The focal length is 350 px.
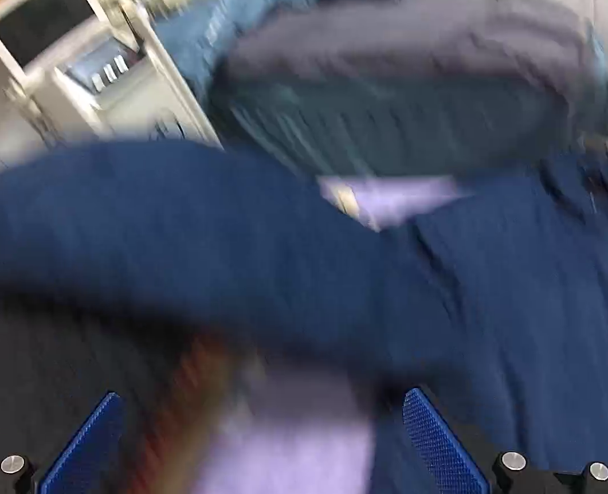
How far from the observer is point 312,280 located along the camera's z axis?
223mm

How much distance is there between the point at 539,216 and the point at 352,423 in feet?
0.996

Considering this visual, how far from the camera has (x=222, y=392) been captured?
1.108 feet

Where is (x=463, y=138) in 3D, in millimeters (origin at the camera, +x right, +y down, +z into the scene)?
(412, -285, 815)

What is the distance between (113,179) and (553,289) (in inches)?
15.50

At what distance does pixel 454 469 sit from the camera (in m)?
0.070

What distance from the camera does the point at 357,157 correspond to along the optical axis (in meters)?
1.150

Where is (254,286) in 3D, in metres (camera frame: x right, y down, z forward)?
(-0.030, 0.024, 0.211)

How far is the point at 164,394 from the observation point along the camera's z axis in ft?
0.779

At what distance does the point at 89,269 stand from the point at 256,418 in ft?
0.736

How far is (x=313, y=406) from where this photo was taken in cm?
31.7

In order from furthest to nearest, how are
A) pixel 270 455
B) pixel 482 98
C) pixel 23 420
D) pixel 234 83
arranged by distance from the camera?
1. pixel 234 83
2. pixel 482 98
3. pixel 270 455
4. pixel 23 420

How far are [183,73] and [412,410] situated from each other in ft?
4.269

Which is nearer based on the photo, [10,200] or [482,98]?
[10,200]

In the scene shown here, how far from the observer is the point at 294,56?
0.934 metres

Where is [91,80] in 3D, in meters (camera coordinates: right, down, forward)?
(-0.560, -0.480, 0.765)

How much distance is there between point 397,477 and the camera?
0.233 metres

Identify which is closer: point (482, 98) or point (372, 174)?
point (482, 98)

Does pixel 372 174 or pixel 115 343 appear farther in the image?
pixel 372 174

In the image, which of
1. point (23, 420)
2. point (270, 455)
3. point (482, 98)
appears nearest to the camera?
point (23, 420)

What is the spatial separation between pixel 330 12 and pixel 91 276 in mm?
1205

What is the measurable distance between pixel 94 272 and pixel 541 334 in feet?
1.187

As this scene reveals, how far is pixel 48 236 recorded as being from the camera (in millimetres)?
191
